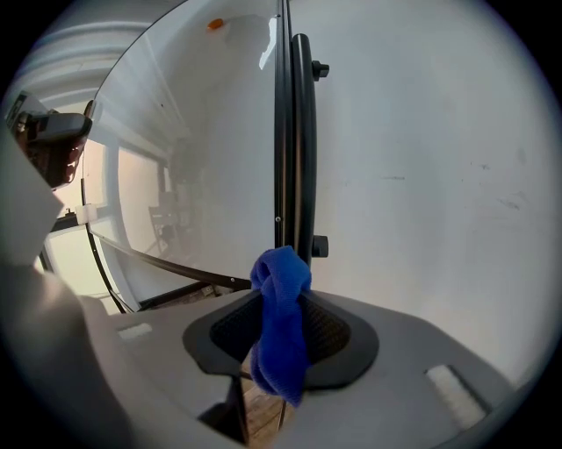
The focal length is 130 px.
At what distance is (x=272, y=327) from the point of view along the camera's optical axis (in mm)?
86

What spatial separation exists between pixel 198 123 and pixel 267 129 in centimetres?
9.5

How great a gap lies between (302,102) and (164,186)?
0.210 metres

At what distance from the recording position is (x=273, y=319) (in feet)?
0.284

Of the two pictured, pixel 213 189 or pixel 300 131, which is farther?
pixel 213 189

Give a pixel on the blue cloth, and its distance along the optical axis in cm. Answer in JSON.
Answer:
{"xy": [282, 325], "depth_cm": 8.6}

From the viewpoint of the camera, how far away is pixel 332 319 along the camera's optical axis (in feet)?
0.202

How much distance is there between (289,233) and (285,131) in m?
0.100

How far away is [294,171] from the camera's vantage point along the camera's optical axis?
0.116 meters

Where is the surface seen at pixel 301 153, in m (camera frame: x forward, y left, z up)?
(0.108, -0.017, 0.062)

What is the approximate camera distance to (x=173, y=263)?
0.190 metres

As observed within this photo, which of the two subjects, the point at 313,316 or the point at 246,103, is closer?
the point at 313,316

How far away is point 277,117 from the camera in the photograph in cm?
10.9

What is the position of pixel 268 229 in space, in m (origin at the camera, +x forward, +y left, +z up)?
(0.145, 0.015, -0.006)

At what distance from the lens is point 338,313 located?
6.2cm

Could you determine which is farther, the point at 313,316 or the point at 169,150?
the point at 169,150

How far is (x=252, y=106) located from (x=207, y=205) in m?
0.126

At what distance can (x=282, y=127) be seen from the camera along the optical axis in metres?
0.110
